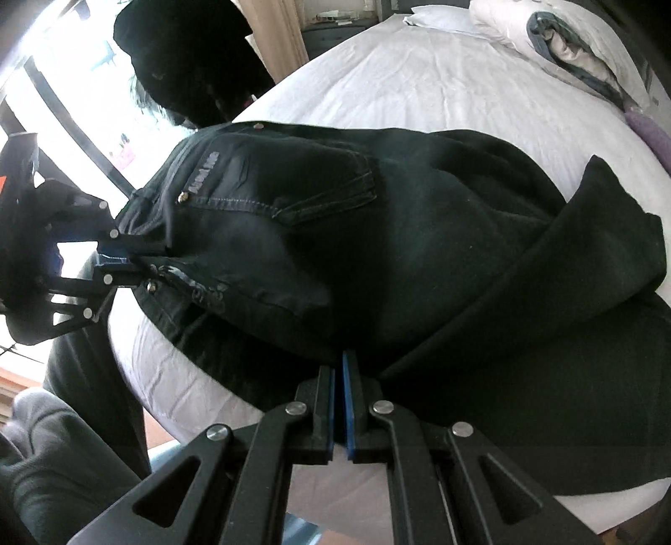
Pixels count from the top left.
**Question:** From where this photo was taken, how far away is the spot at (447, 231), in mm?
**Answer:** Approx. 144 millimeters.

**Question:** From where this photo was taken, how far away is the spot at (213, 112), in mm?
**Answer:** Approx. 767 millimeters.

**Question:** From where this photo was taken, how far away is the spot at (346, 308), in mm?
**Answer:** Approx. 143 millimeters.

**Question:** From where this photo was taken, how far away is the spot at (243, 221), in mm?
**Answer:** Approx. 164 millimeters.

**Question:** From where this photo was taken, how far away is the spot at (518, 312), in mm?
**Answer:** Approx. 122 millimeters.

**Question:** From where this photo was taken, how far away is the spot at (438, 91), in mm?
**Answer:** Approx. 312 millimeters.

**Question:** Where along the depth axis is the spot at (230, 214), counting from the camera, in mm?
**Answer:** Approx. 168 millimeters.

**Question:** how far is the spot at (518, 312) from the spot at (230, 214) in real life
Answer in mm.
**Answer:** Approx. 199 millimeters.

